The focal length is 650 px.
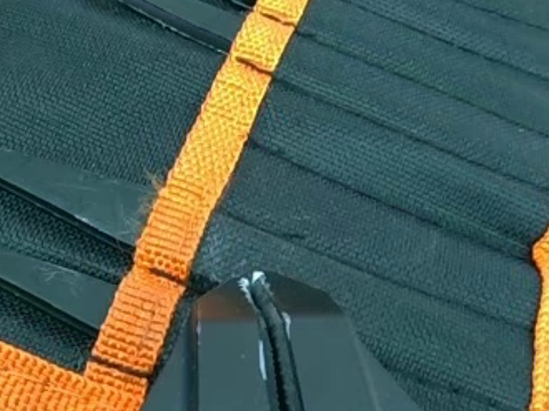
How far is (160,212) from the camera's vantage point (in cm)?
10.9

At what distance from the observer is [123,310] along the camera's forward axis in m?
0.099

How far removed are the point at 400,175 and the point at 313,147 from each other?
0.64 inches

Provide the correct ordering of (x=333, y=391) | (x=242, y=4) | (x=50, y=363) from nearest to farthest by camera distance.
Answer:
(x=333, y=391), (x=50, y=363), (x=242, y=4)

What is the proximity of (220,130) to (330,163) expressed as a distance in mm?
21

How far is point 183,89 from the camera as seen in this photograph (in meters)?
0.125

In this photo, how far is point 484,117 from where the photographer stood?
136 mm

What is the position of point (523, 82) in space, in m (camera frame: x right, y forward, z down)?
(0.051, 0.144, -0.025)

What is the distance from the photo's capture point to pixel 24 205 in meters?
0.106

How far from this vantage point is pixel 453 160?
0.126m

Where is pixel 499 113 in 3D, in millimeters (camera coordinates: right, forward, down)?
(44, 138, -18)

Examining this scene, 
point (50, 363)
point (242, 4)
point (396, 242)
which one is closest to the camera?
point (50, 363)

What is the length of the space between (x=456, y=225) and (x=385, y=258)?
0.62 inches

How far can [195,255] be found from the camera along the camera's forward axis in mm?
106

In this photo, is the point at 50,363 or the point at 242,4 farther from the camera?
the point at 242,4

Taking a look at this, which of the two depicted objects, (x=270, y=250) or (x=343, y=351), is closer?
(x=343, y=351)

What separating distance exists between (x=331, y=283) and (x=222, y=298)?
0.027 meters

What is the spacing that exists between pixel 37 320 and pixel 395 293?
0.058 metres

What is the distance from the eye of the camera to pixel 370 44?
0.141 m

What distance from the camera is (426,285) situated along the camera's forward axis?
0.113 meters

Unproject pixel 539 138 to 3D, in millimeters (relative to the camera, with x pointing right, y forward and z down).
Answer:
(51, 135, -13)

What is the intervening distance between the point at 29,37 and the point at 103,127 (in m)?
0.026

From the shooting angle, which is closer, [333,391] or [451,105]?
[333,391]
